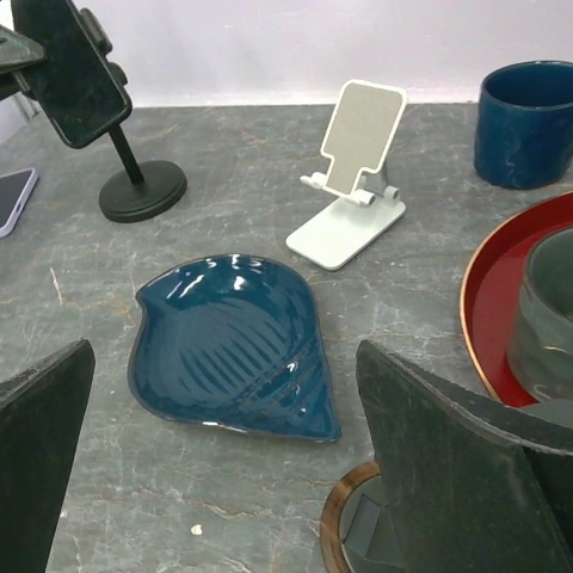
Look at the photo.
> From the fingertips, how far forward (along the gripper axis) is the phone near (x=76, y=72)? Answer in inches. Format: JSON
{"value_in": 13.8}
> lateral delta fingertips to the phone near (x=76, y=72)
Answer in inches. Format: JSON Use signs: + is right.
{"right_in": -5.4}
